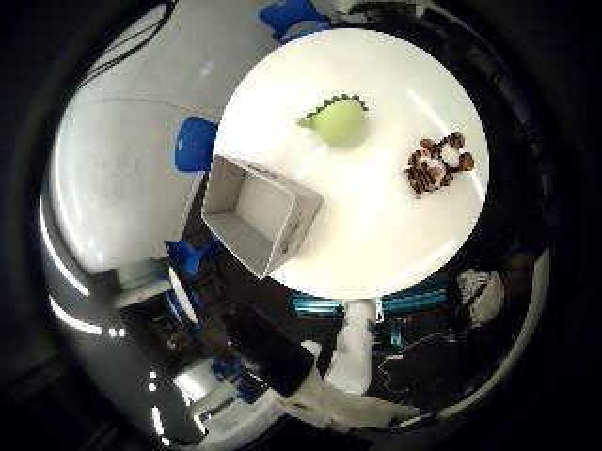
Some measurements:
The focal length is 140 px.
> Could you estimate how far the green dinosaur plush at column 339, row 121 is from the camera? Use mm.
Around 254 mm
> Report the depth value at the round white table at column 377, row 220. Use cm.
Around 33.6 cm
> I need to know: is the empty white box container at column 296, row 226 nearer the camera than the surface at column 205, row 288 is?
Yes
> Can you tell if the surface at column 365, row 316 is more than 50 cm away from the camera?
No
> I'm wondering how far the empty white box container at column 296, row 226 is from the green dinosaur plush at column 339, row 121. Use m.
Around 0.255 m
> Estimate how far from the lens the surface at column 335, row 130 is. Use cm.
Around 27.0 cm
